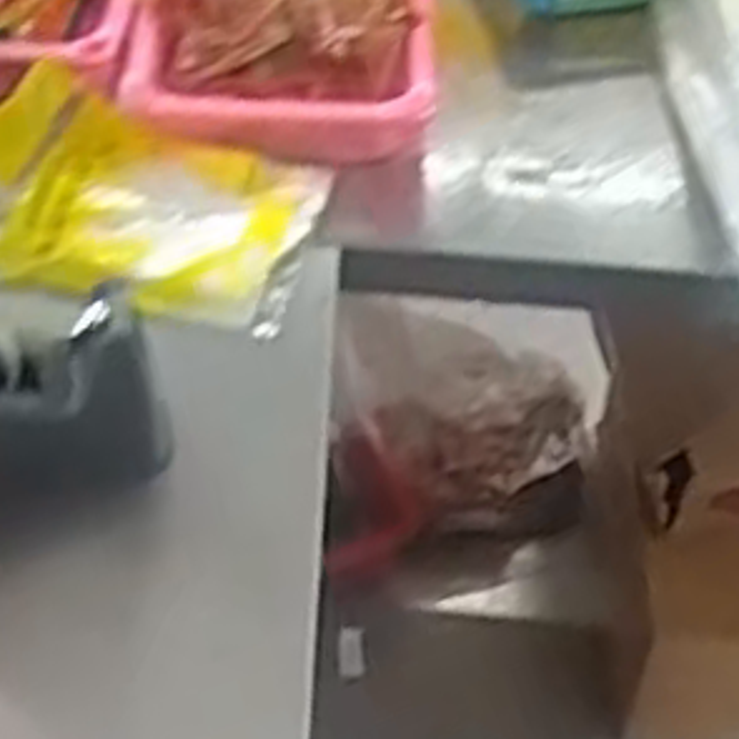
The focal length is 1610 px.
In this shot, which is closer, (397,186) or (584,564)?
(397,186)

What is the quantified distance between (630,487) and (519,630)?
7.00 inches

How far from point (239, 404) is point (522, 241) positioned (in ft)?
0.742

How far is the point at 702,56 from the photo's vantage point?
1.060 meters

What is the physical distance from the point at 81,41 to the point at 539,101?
0.301m

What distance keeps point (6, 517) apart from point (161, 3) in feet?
1.308

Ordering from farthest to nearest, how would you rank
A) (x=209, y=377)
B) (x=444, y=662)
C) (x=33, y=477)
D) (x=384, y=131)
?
(x=444, y=662) → (x=384, y=131) → (x=209, y=377) → (x=33, y=477)

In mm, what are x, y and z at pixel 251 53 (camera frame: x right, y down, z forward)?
(-74, -198, 1001)

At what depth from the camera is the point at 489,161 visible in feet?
3.341

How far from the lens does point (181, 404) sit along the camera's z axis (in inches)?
35.29

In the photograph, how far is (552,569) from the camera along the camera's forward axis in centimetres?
156.6

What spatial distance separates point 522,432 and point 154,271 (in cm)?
71.6

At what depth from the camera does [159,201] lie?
37.57 inches

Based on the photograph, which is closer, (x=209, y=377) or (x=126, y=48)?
(x=209, y=377)

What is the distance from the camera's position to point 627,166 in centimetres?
105.0

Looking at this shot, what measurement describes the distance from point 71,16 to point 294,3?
0.514 ft

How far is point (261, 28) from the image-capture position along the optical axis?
1003 millimetres

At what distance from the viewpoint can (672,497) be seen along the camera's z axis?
131.3 centimetres

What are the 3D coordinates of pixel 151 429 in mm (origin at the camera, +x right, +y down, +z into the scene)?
(-111, 31, 814)

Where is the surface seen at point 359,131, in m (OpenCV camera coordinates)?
(-0.006, -0.147, 0.994)

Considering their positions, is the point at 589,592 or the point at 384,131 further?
the point at 589,592

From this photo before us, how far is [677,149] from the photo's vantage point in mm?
1062

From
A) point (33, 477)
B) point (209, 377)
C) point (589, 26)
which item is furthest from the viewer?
point (589, 26)
